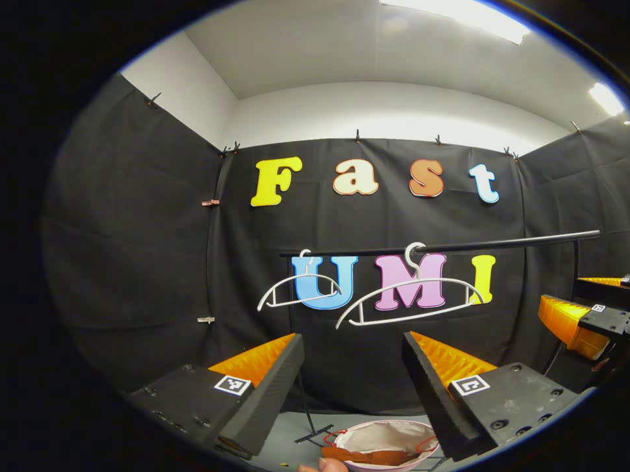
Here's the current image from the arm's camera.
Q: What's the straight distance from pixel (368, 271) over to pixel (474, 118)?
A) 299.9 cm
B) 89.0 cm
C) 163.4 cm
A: C) 163.4 cm
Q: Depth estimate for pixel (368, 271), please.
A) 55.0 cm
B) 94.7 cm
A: B) 94.7 cm
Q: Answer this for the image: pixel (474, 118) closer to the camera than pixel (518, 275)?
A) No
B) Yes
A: A) No
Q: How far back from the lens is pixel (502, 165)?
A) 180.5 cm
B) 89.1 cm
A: B) 89.1 cm
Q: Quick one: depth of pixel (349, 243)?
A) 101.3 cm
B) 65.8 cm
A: A) 101.3 cm
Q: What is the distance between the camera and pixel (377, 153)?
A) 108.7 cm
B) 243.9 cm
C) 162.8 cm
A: A) 108.7 cm
